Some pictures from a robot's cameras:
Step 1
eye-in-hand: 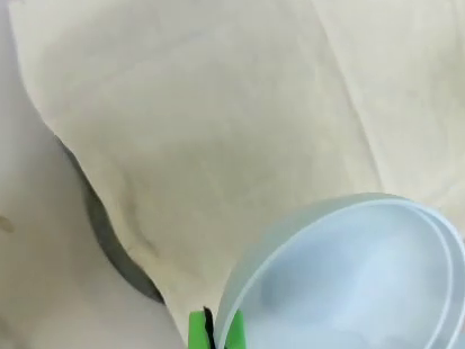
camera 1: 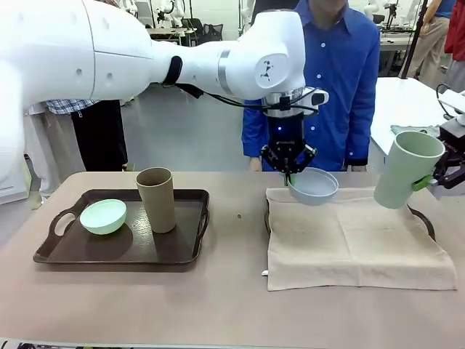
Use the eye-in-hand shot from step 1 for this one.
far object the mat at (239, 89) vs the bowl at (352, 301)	the mat
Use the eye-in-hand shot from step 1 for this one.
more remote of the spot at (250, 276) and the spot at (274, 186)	the spot at (274, 186)
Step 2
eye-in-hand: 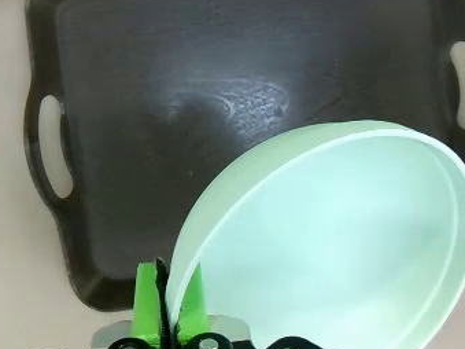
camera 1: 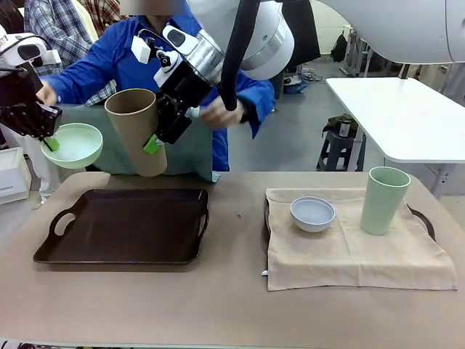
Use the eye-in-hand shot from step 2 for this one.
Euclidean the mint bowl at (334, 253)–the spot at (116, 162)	0.278 m
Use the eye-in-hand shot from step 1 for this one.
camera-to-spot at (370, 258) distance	0.159 m
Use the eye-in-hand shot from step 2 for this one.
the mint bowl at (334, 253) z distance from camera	0.170 m
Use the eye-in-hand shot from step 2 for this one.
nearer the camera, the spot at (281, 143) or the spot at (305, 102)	the spot at (281, 143)
